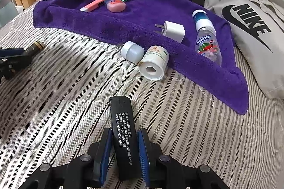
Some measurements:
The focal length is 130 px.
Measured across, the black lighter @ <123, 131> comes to 0.020 m.
